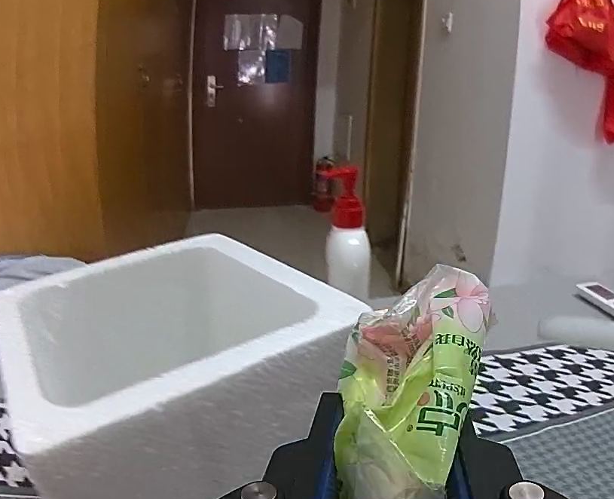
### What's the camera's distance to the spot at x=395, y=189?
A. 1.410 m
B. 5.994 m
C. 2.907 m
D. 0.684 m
C

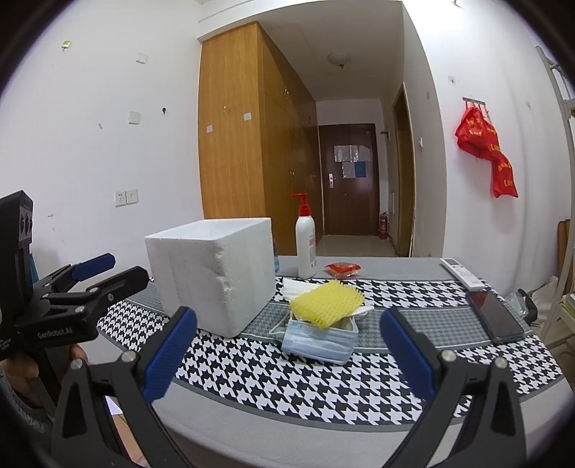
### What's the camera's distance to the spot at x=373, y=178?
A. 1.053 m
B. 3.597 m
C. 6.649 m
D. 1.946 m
B

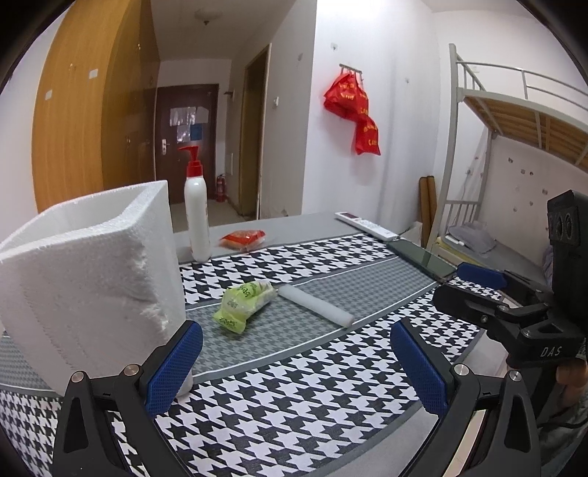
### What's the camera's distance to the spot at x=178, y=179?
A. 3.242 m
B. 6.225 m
A

